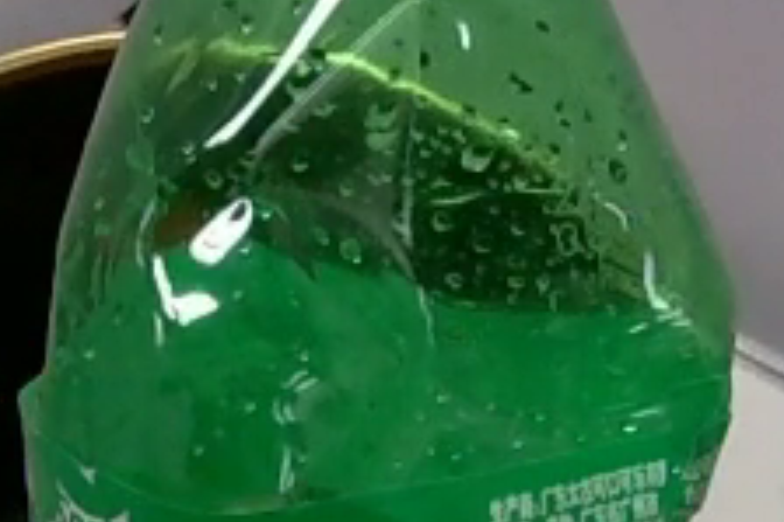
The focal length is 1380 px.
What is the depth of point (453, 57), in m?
0.092
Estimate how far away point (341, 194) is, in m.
0.092
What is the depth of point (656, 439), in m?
0.097
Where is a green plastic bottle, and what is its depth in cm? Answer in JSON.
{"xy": [376, 408], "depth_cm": 9.1}
